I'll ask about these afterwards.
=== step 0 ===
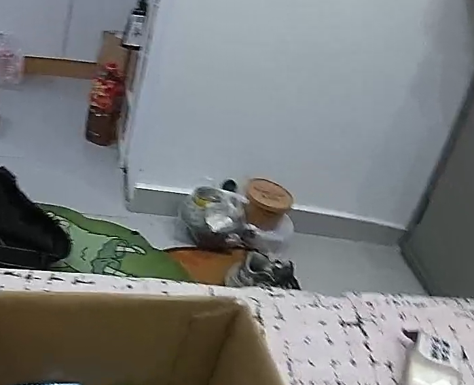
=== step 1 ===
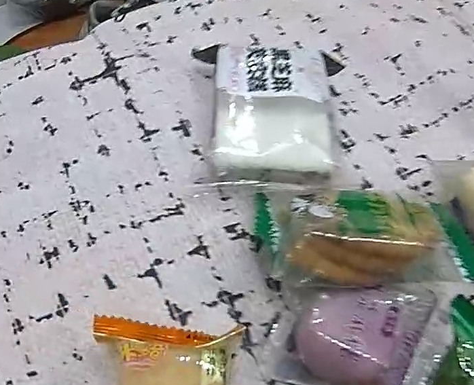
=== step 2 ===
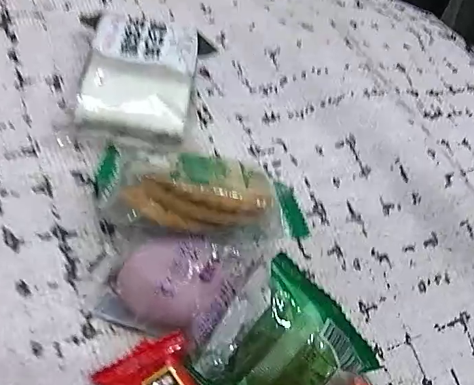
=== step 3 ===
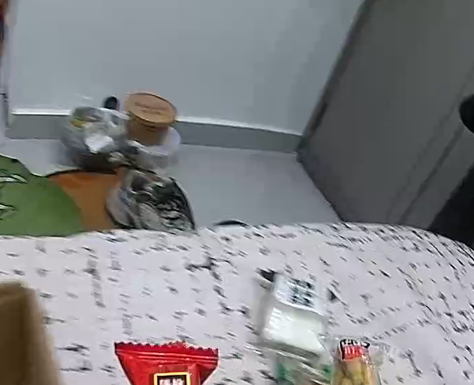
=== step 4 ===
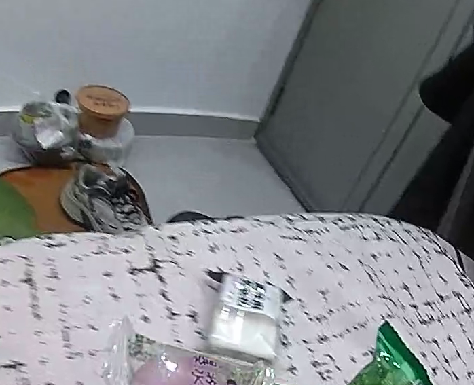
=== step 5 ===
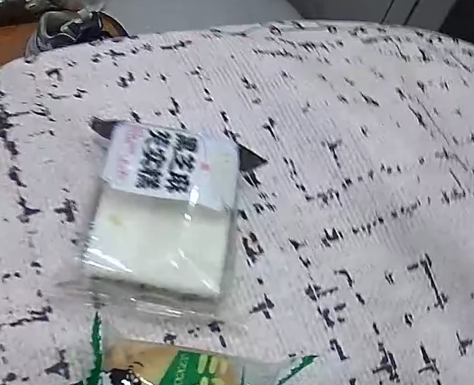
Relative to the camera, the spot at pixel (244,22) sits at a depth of 4ft.
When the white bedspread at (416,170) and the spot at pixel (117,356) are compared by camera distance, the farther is the white bedspread at (416,170).
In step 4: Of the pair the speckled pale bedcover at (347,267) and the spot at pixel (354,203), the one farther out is the spot at pixel (354,203).
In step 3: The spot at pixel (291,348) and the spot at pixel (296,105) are 4ft apart.
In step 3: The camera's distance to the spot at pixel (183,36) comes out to 4ft.
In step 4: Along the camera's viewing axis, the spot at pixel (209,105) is 5ft out.
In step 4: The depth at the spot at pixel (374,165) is 4ft.
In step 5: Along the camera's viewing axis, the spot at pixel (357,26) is 1ft out.
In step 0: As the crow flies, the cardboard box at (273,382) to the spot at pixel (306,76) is 4ft.
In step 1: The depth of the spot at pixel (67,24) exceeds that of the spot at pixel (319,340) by 3ft.
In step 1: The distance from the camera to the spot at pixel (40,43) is 3ft.
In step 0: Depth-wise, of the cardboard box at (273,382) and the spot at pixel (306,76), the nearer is the cardboard box at (273,382).
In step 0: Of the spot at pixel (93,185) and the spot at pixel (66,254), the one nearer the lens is the spot at pixel (66,254).
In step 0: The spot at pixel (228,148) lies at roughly 5ft from the camera.
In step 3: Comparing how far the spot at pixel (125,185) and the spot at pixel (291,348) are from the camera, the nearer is the spot at pixel (291,348).
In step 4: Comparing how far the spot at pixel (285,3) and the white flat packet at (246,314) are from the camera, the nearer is the white flat packet at (246,314).
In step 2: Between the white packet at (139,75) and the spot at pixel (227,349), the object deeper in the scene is the white packet at (139,75).
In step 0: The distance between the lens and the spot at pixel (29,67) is 7ft.
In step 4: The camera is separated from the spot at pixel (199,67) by 5ft.
